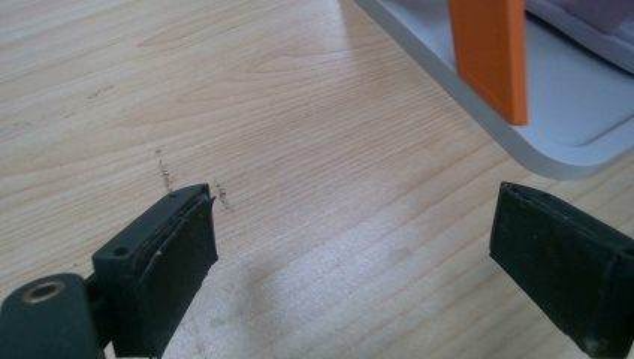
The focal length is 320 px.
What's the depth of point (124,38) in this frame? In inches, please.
7.6 inches
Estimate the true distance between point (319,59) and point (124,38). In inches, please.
4.7 inches
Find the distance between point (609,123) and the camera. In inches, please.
5.5 inches
